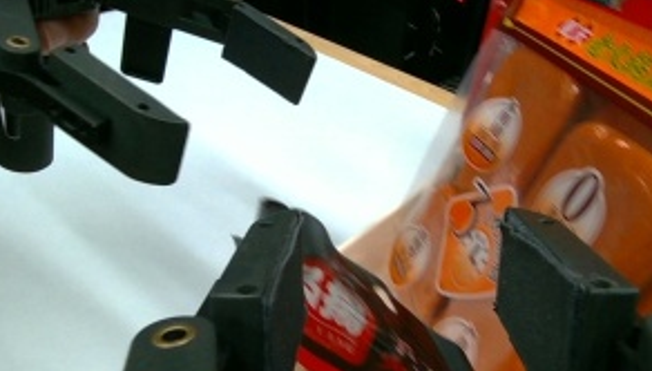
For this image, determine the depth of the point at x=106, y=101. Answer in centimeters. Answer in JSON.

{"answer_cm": 12.3}

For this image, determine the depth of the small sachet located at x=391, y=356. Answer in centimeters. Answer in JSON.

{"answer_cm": 12.5}

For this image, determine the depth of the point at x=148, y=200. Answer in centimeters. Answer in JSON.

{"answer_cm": 37.3}

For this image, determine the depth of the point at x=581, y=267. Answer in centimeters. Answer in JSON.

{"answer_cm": 7.4}

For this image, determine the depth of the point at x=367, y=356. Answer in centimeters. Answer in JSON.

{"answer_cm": 12.7}

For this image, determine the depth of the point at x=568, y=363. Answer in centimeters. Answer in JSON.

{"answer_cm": 7.0}

